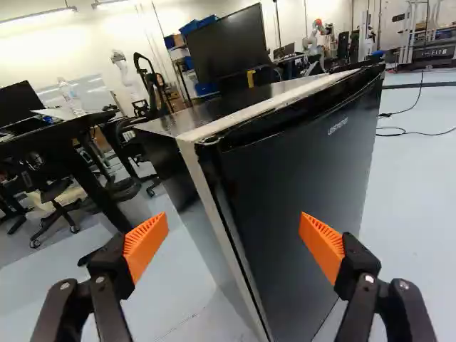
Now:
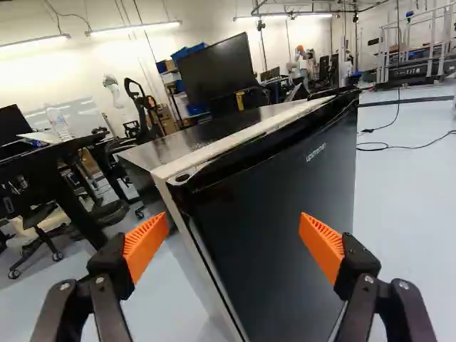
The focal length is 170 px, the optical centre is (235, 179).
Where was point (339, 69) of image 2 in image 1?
[359, 47]
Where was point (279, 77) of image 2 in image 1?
[294, 54]
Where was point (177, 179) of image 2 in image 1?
[205, 140]
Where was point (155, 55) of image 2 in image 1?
[163, 30]
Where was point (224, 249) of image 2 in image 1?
[245, 213]
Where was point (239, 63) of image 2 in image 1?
[251, 38]
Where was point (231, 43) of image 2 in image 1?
[244, 15]
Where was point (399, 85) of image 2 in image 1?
[422, 67]
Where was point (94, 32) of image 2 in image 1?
[101, 4]
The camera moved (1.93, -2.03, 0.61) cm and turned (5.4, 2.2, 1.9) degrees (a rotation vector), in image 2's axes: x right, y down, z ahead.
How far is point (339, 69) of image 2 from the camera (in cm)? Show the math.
In image 1: (359, 47)
Lens distortion: too large to triangulate
Estimated depth: about 717.4 cm
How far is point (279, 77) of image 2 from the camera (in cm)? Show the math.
In image 1: (294, 54)
Lens distortion: small
Corrected for the turn = (294, 54) rotated by (-5.4, -2.2, -1.9) degrees = (280, 77)
Shift in x = 280 - 279 = 1 px, too small to triangulate
Estimated depth: about 616.1 cm
